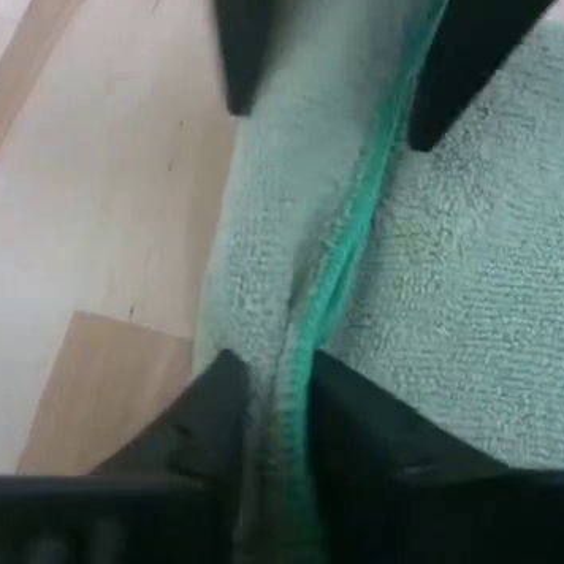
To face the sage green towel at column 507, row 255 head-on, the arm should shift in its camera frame up.
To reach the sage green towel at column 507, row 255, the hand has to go right.
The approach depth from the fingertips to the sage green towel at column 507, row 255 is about 2.0cm.
